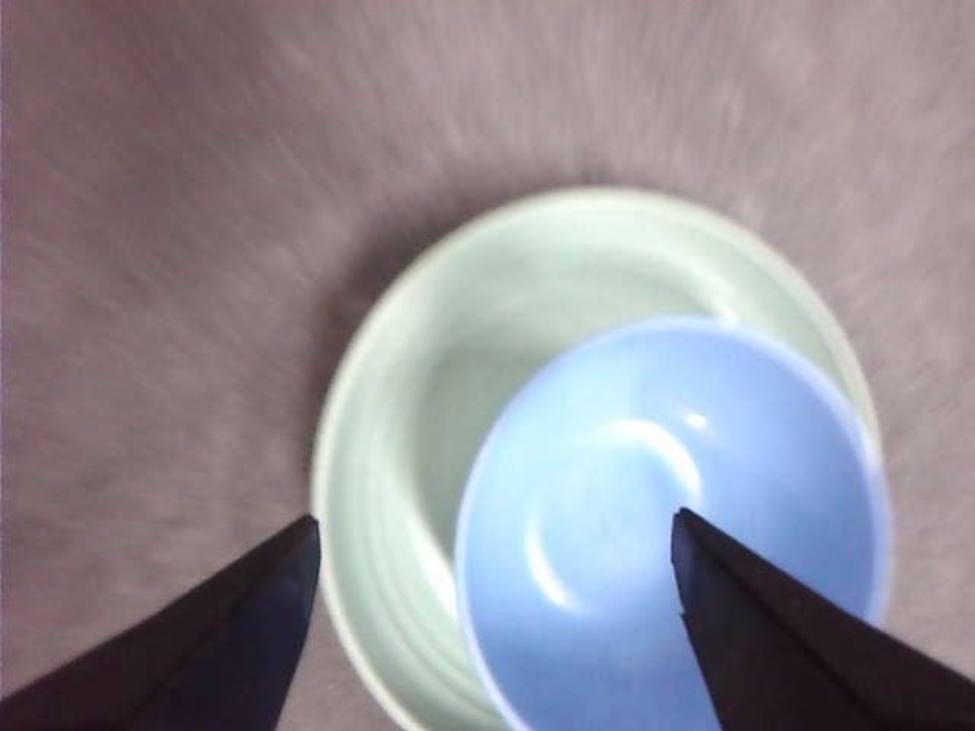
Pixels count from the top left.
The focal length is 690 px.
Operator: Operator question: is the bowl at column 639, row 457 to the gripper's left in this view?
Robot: No.
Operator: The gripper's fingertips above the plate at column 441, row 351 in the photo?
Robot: No.
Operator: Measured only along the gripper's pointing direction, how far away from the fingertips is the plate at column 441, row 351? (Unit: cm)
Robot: 11.9
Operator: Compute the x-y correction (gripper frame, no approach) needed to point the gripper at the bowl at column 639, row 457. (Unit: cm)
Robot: 5.0 right, 4.9 down
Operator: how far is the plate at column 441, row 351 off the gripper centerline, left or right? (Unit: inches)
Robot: 0.8 left
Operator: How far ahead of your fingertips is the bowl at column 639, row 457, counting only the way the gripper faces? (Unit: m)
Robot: 0.121
